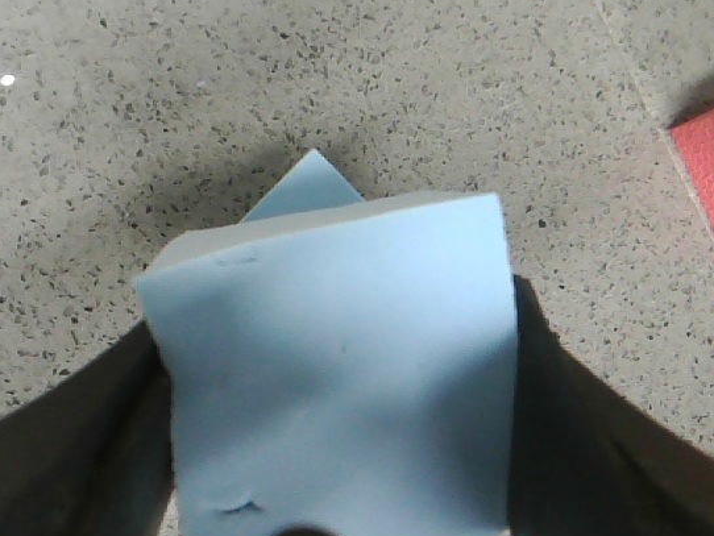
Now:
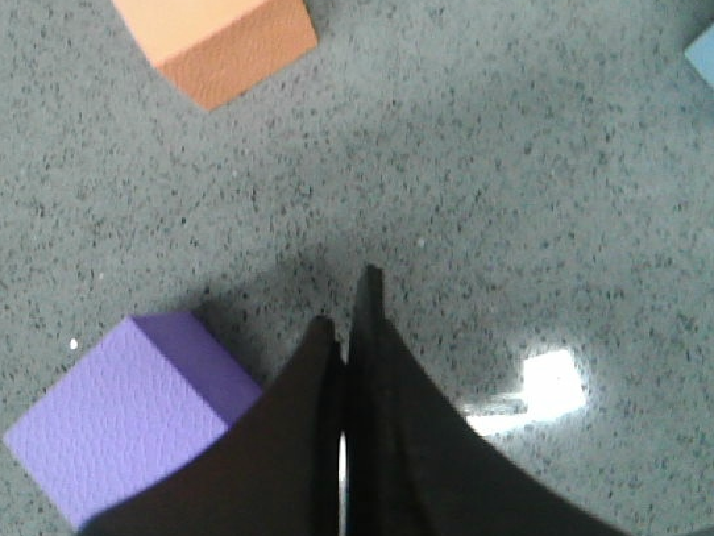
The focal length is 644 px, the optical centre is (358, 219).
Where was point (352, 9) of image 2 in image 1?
out of view
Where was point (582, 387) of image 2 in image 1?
out of view
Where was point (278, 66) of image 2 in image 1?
out of view
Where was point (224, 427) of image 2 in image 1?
out of view
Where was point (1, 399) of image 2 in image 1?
out of view
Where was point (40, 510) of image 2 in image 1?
out of view
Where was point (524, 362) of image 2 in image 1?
out of view
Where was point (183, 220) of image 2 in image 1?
out of view
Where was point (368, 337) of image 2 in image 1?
on the gripper
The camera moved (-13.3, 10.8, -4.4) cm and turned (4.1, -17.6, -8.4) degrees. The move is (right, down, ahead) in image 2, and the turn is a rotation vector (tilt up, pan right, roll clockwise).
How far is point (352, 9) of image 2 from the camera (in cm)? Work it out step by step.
Same point in image 1: out of view, so can't triangulate
Depth by eye ≈ 28.8 cm
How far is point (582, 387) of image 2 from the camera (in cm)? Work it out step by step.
Same point in image 1: out of view, so can't triangulate
Depth by eye ≈ 25.8 cm
